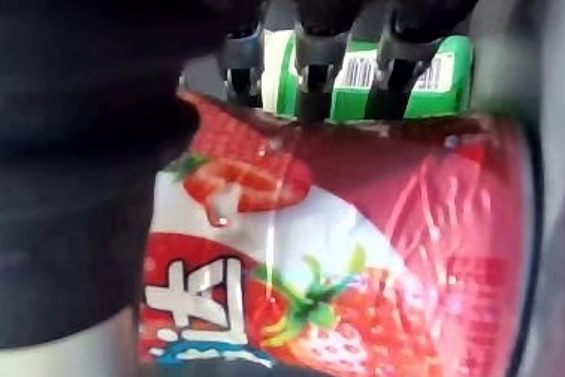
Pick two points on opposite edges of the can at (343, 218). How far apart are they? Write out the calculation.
Actual size: about 5.3 cm
Endpoints: (324, 372), (355, 124)
Size in pixels = sqrt((355 - 324)^2 + (372 - 124)^2) = 250 px
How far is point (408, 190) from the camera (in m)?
0.084
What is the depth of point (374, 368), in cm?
9.1
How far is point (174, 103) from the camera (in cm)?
6.0
